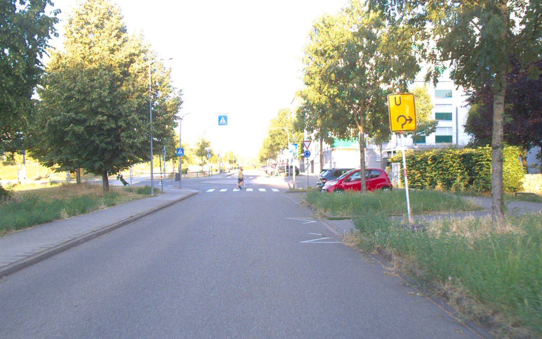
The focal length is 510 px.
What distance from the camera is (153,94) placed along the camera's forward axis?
99.3 ft

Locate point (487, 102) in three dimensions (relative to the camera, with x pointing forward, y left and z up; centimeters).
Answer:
(2340, -996, 296)

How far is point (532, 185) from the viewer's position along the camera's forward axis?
21684 mm

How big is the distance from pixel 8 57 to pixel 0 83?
0.81 meters

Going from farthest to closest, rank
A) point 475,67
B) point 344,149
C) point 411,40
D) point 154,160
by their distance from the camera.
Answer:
point 344,149
point 154,160
point 411,40
point 475,67

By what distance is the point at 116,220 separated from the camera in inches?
581

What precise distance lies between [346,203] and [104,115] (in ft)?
50.8

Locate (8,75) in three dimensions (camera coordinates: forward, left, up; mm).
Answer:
(10855, 5658, 1920)

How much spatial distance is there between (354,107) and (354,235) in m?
11.5

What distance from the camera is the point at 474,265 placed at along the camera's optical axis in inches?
235

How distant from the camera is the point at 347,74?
20.5 m

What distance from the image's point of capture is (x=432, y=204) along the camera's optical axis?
52.6ft

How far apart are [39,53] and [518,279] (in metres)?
10.4

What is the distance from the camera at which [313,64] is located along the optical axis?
20772 millimetres

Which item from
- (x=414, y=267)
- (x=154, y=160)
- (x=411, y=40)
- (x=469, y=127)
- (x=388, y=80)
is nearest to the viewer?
(x=414, y=267)

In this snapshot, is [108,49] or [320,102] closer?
[320,102]

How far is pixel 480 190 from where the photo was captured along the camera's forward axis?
2224cm

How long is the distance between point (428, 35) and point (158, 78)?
2162 cm

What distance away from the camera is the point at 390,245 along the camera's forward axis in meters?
8.71

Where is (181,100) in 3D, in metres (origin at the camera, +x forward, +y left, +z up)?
(29.16, 5.15, 3.78)

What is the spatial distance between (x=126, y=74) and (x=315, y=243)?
20.6 m

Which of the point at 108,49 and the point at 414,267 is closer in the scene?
the point at 414,267

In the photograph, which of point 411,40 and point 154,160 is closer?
point 411,40
